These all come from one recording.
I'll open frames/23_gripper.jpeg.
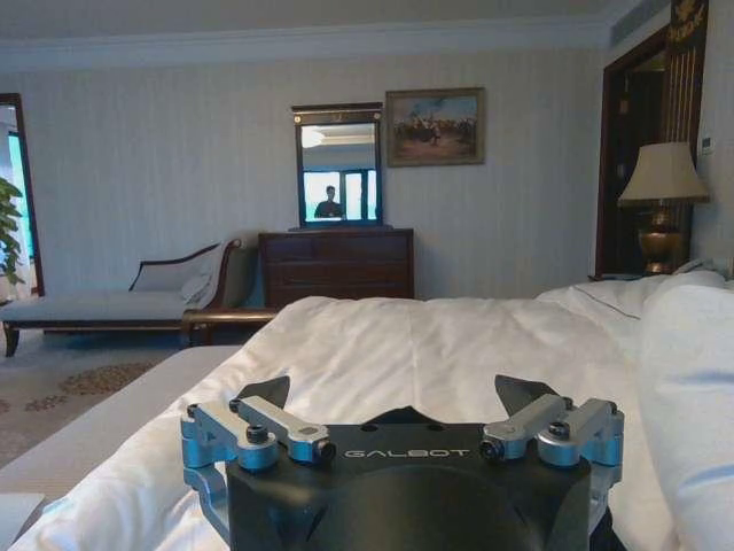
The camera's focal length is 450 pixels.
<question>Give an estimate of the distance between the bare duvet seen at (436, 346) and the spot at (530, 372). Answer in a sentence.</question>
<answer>The distance from the bare duvet seen at (436, 346) to the spot at (530, 372) is 0.28 metres.</answer>
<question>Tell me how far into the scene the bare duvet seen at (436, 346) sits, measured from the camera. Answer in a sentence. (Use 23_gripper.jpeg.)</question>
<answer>From the lens, the bare duvet seen at (436, 346) is about 1.19 metres away.</answer>
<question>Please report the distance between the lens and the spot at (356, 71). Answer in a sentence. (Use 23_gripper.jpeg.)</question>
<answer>From where the picture was taken, the spot at (356, 71) is about 3.64 metres away.</answer>
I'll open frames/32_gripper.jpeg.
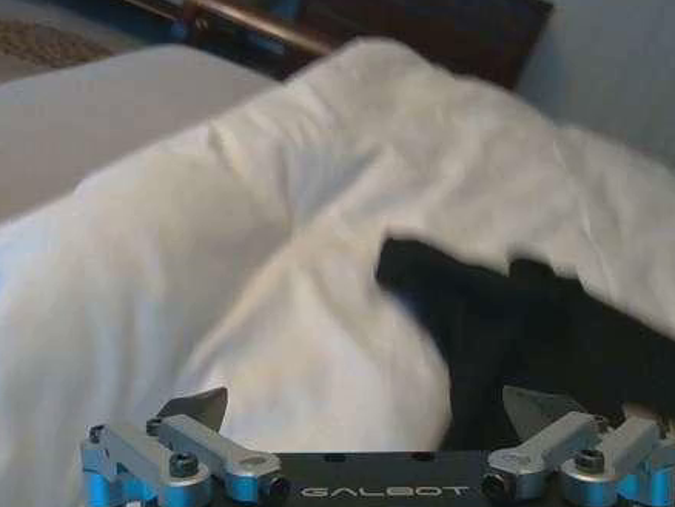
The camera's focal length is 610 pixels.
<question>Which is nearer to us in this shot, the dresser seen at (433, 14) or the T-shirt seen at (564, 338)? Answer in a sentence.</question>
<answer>In the comparison between the dresser seen at (433, 14) and the T-shirt seen at (564, 338), the closer to the camera is the T-shirt.</answer>
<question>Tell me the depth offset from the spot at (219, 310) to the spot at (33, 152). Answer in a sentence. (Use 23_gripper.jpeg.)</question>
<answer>The depth of the spot at (33, 152) exceeds that of the spot at (219, 310) by 1.82 metres.</answer>
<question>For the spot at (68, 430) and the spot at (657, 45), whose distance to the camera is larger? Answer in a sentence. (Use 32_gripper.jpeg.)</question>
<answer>Checking the spot at (68, 430) against the spot at (657, 45), the farther from the camera turns out to be the spot at (657, 45).</answer>
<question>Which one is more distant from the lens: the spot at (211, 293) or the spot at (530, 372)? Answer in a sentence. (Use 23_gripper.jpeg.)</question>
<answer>Checking the spot at (211, 293) against the spot at (530, 372), the farther from the camera turns out to be the spot at (211, 293).</answer>
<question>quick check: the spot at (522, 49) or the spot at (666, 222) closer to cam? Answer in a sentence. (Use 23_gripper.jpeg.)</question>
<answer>Measured from the camera, the closer of the spot at (522, 49) and the spot at (666, 222) is the spot at (666, 222).</answer>
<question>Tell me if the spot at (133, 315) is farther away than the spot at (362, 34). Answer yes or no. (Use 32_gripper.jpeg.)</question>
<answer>no</answer>
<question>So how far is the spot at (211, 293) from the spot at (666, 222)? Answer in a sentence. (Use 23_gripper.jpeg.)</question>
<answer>A string stretched from the spot at (211, 293) to the spot at (666, 222) would measure 2.88 metres.</answer>
